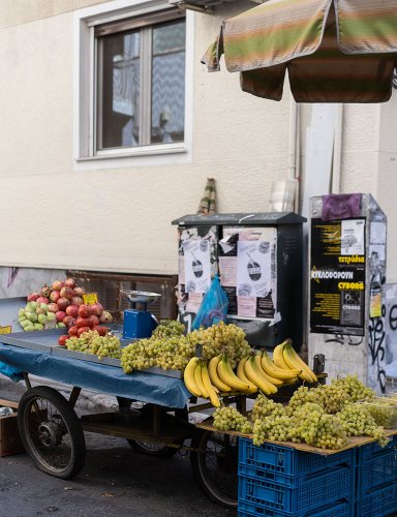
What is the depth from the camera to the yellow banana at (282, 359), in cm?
536.3
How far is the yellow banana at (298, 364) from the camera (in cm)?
535.9
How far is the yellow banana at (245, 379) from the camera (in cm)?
504.7
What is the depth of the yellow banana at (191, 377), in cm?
481.2
